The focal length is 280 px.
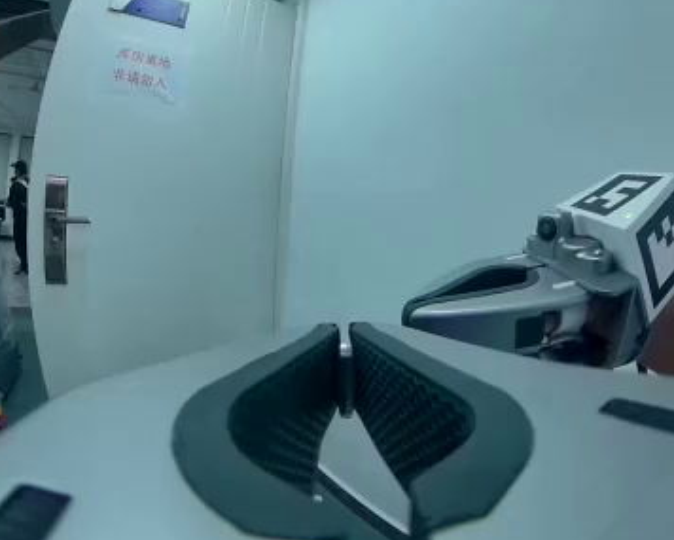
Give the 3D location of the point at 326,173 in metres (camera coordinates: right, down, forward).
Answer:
(-0.038, -0.338, 0.966)

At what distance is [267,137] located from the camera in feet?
3.538

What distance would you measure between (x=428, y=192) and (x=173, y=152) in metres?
0.874

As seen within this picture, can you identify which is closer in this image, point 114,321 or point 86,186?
point 86,186

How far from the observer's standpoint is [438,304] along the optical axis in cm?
16.5

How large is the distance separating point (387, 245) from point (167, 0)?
1.215 metres

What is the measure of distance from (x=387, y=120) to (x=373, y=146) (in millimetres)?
92

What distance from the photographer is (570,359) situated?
0.517 feet

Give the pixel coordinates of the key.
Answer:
(343, 355)

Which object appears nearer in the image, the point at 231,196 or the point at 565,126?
the point at 565,126

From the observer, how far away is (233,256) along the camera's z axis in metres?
1.115

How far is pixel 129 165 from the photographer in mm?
799

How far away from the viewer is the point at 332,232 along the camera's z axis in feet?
3.220

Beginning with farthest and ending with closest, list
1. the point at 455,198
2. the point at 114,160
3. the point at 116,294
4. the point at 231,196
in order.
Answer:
the point at 231,196
the point at 116,294
the point at 114,160
the point at 455,198

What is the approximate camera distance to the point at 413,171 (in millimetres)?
736

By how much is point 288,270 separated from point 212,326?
14.95 inches

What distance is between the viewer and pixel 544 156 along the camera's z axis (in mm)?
507

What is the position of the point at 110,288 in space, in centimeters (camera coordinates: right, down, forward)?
(-76.6, 10.6, 85.8)
